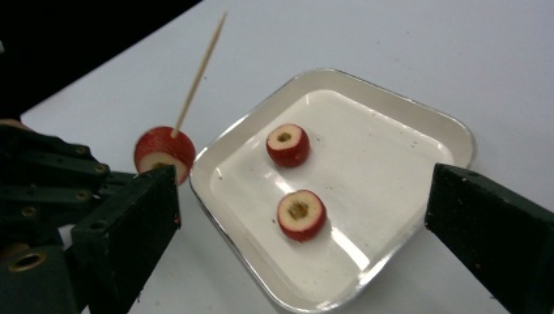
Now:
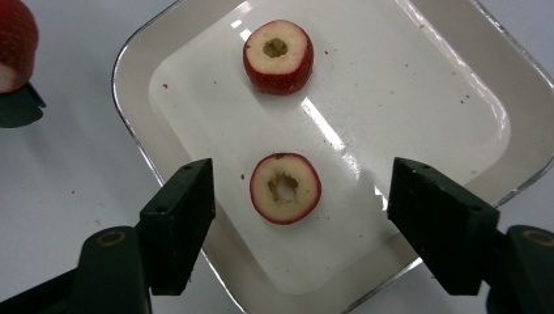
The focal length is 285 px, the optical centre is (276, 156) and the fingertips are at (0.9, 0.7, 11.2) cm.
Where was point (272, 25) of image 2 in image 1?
[280, 127]
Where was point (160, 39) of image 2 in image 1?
[217, 152]
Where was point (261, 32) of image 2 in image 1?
[275, 131]
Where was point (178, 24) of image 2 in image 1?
[227, 142]
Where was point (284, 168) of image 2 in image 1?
[298, 198]
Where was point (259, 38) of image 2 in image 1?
[274, 134]
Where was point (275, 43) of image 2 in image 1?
[283, 137]
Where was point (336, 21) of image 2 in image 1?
[321, 123]
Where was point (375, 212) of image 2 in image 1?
[374, 226]
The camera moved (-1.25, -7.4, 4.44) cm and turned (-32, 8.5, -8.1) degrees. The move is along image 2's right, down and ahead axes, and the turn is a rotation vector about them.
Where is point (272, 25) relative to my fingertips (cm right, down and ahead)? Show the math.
Same point in image 1: (280, 127)
Lens distortion: small
With the camera's turn undone = (280, 127) rotated by (32, -8.5, 8.1) degrees = (251, -68)
Shift in y = -68 − 25 = -93 px
Pixels from centre = -68 − 156 = -224 px
Depth = (focal length × move down − pixels from centre × move ahead) / shift = (285 × (-7.4) − (-224) × 4.44) / (-93) = (-2109 − (-994.56)) / (-93) = -1114.44 / (-93) = 12.0 cm
Right of the camera = (x − centre x) × depth / focal length = (272 − 276) × 12.0 / 285 = -0.2 cm
Down from the camera = (y − centre y) × depth / focal length = (25 − 156) × 12.0 / 285 = -5.5 cm
From the fingertips = (right, down, depth) − fingertips = (-0.2, -5.5, 12.0) − (0.9, 0.7, 11.2) = (-1.1, -6.2, 0.8) cm
If I closed now, would that point be between the fingertips? no
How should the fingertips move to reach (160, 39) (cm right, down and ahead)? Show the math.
Same point in image 1: (217, 152)
Lens distortion: small
With the camera's turn undone = (217, 152) rotated by (32, -8.5, 8.1) degrees = (168, -48)
Shift in y = -48 − 39 = -87 px
Pixels from centre = -48 − 156 = -204 px
Depth = (focal length × move down − pixels from centre × move ahead) / shift = (285 × (-7.4) − (-204) × 4.44) / (-87) = (-2109 − (-905.76)) / (-87) = -1203.24 / (-87) = 13.8 cm
Right of the camera = (x − centre x) × depth / focal length = (160 − 276) × 13.8 / 285 = -5.6 cm
Down from the camera = (y − centre y) × depth / focal length = (39 − 156) × 13.8 / 285 = -5.7 cm
From the fingertips = (right, down, depth) − fingertips = (-5.6, -5.7, 13.8) − (0.9, 0.7, 11.2) = (-6.5, -6.4, 2.6) cm
If I closed now, would that point be between the fingertips? no
